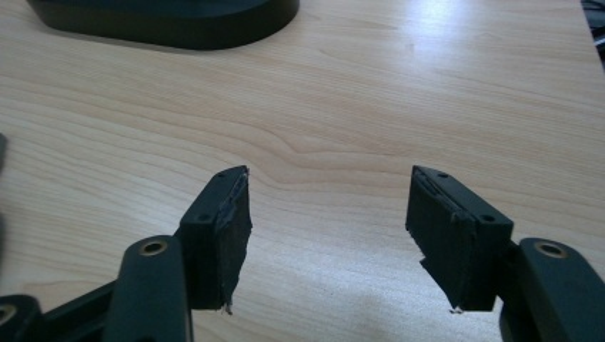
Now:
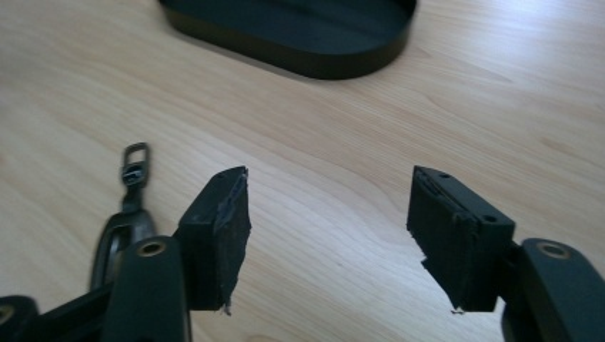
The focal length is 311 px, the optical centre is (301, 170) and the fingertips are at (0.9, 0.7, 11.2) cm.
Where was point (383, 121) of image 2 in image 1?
[275, 76]
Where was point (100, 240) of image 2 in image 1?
out of view
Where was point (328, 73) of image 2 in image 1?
[216, 41]
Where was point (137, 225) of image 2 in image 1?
out of view
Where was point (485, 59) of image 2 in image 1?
[373, 14]
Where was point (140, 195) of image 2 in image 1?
out of view
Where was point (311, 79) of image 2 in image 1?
[200, 51]
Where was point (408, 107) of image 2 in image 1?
[301, 61]
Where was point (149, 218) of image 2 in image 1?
out of view
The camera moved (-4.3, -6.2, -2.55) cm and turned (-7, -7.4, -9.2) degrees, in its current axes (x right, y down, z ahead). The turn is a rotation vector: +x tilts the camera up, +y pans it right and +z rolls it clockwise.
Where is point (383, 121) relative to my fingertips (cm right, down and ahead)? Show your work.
Match in image 1: (275, 76)
Lens distortion: small
Corrected for the turn = (275, 76) rotated by (7, 7.4, 9.2) degrees = (334, 33)
Disparity in y = 33 - 121 = -88 px
Pixels from centre = 33 - 170 = -137 px
Depth = (focal length * move down - pixels from centre * move ahead) / disparity = (311 * (-6.2) - (-137) * (-2.55)) / (-88) = (-1928.2 - 349.35) / (-88) = -2277.55 / (-88) = 25.9 cm
Right of the camera = (x - centre x) * depth / focal length = (383 - 301) * 25.9 / 311 = 6.8 cm
Down from the camera = (y - centre y) * depth / focal length = (121 - 170) * 25.9 / 311 = -4.1 cm
From the fingertips = (right, down, depth) - fingertips = (6.8, -4.1, 25.9) - (0.9, 0.7, 11.2) = (5.9, -4.8, 14.7) cm
Would the fingertips close on that exact spot? no
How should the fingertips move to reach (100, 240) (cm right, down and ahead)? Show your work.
Match in image 1: out of view, so can't triangulate
Depth ~ 20.3 cm
Right of the camera ~ -13.3 cm
Down from the camera ~ 4.6 cm
From the fingertips = (right, down, depth) - fingertips = (-13.3, 4.6, 20.3) - (0.9, 0.7, 11.2) = (-14.2, 3.9, 9.1) cm
Would the fingertips close on that exact spot? no
